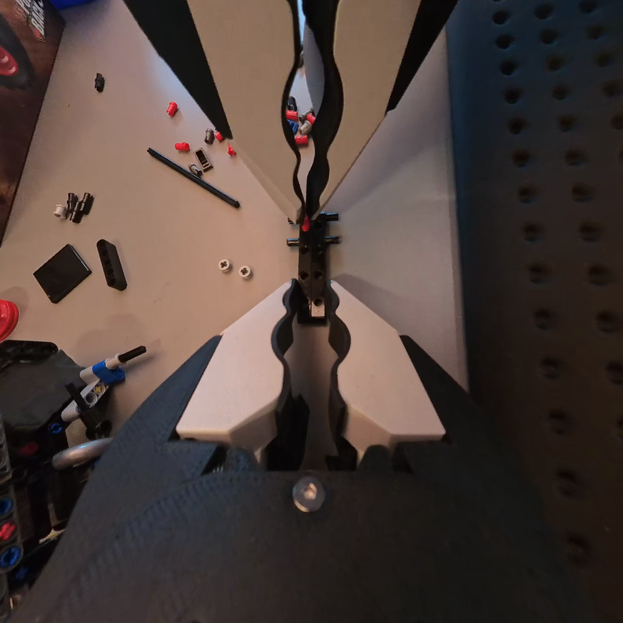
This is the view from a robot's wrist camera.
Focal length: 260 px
Operator: what depth is point <218, 392> at
Answer in a sentence.
Robot: In this image, the depth of point <218, 392> is roughly 73mm.
Operator: Compute the depth of point <338, 373> in camera coordinates. Answer in a sentence.
Robot: Looking through the camera, point <338, 373> is about 79mm away.
Operator: Depth to point <335, 272>, please. Answer in a sentence.
Robot: Point <335, 272> appears at a camera distance of 159mm.
Operator: What's the depth of point <392, 131> in this frame? Answer in a sentence.
Robot: The camera is separated from point <392, 131> by 179mm.
Operator: what depth is point <13, 239> at
Answer in a sentence.
Robot: From the lens, point <13, 239> is about 202mm away.
Operator: Estimate depth: point <275, 294>. Answer in a sentence.
Robot: Point <275, 294> lies at roughly 119mm from the camera.
Operator: At what distance from the camera does point <360, 29> appear? Answer in a sentence.
Robot: The camera is separated from point <360, 29> by 75mm.
